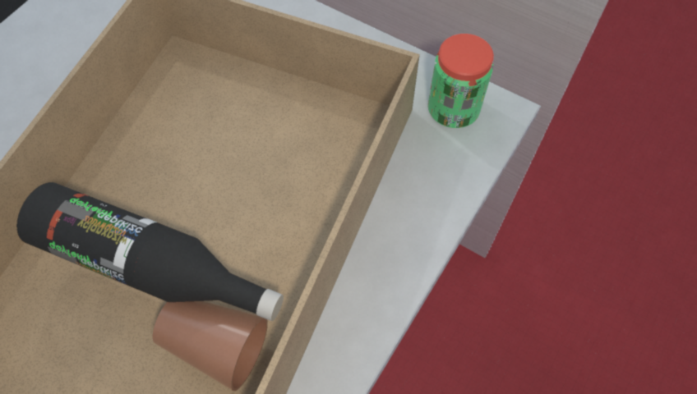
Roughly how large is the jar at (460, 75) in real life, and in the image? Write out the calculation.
True size ≈ 12.9 cm
Edges: (446, 125), (472, 35)
Size in the image = √((472 − 446)² + (125 − 35)²) = 94 px
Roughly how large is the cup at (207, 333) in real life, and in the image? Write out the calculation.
True size ≈ 12.6 cm
Edges: (161, 310), (256, 358)
Size in the image = √((256 − 161)² + (358 − 310)²) = 106 px
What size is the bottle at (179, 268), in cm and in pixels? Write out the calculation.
True size ≈ 30.5 cm
Edges: (22, 206), (279, 308)
Size in the image = √((279 − 22)² + (308 − 206)²) = 277 px
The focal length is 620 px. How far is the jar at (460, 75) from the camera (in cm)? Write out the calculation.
Depth = focal length × true size ÷ size in the image = 620 × 12.9 ÷ 94 = 85.1 cm
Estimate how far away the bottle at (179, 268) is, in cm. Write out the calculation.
Depth = focal length × true size ÷ size in the image = 620 × 30.5 ÷ 277 = 68.3 cm
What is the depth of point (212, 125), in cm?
89.1
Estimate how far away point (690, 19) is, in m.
2.130
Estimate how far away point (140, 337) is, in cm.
74.7
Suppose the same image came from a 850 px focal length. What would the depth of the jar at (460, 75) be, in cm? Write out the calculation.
Depth = focal length × true size ÷ size in the image = 850 × 12.9 ÷ 94 = 116.6 cm
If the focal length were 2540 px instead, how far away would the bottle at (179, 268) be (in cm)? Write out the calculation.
Depth = focal length × true size ÷ size in the image = 2540 × 30.5 ÷ 277 = 279.7 cm
